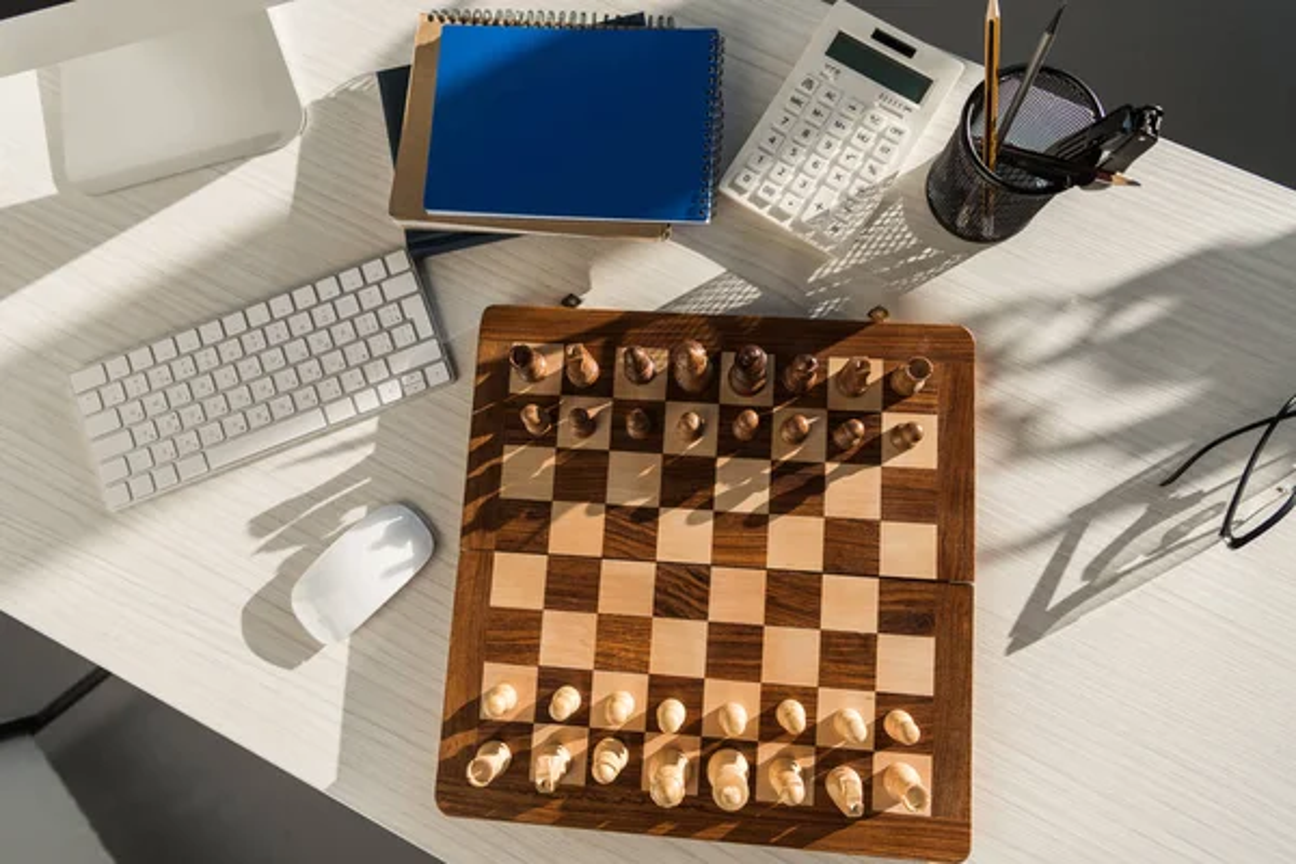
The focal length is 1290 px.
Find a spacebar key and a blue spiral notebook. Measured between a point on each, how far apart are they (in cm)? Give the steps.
Spacebar key: at (266, 439), depth ~ 93.6 cm
Blue spiral notebook: at (575, 124), depth ~ 91.3 cm
Offset across the image ~ 31.7 cm
Depth offset = 93.6 - 91.3 = 2.3 cm
Straight-line distance = sqrt(offset across the image**2 + depth offset**2) = sqrt(31.7**2 + 2.3**2) = 31.8 cm
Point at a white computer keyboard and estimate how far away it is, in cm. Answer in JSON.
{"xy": [258, 379], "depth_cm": 94.1}
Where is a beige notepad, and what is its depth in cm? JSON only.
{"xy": [420, 167], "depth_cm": 93.1}
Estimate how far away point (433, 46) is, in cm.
93.9
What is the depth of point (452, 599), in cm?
92.4
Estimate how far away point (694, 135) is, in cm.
90.4
